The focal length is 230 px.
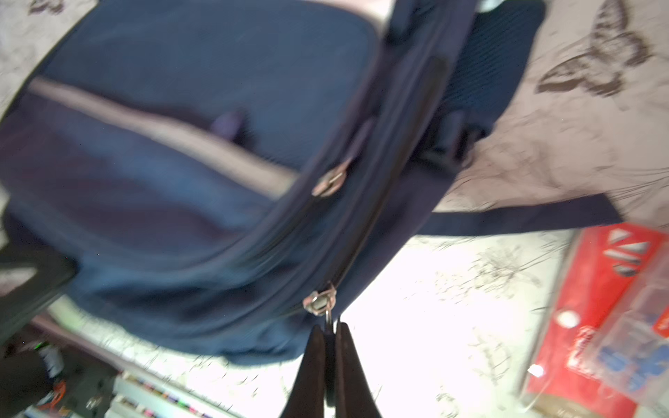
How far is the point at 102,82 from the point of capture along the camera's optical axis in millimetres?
138

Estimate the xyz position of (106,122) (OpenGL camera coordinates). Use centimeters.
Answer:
(-10.3, 3.6, -10.9)

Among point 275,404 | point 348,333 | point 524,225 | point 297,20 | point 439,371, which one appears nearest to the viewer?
point 348,333

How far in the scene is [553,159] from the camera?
7.90 inches

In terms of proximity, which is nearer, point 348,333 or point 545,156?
point 348,333

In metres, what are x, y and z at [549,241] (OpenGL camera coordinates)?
(0.190, -0.029, -0.202)

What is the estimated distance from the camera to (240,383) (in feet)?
0.861

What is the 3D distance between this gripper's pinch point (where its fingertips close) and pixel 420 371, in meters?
0.184

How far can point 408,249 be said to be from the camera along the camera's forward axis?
0.737 ft

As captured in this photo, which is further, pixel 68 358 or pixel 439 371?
pixel 68 358

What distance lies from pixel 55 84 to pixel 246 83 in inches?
5.10

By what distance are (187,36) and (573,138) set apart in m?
0.296

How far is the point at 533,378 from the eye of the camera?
0.203 meters

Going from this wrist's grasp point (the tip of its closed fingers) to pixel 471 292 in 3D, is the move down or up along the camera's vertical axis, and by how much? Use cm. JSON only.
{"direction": "down", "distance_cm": 2.4}

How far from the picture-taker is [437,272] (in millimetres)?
220

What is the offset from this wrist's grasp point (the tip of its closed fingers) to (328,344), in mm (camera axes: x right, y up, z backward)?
(-1, 5, 13)

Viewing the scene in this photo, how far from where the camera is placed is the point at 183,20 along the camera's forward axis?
13.9 cm

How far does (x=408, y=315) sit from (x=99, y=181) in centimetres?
23.9

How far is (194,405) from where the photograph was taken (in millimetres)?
276

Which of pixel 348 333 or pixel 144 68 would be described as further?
pixel 144 68

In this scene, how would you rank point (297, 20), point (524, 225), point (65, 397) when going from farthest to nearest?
point (65, 397) → point (524, 225) → point (297, 20)

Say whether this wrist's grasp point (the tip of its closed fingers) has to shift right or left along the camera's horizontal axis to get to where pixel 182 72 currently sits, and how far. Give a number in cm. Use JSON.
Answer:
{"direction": "left", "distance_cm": 7.9}

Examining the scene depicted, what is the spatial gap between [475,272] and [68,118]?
0.294 metres

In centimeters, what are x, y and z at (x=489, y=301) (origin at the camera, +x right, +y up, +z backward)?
(14.5, -8.1, -21.2)

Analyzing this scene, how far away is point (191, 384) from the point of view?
276mm

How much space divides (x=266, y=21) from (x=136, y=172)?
0.295ft

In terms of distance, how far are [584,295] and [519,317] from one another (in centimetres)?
4.9
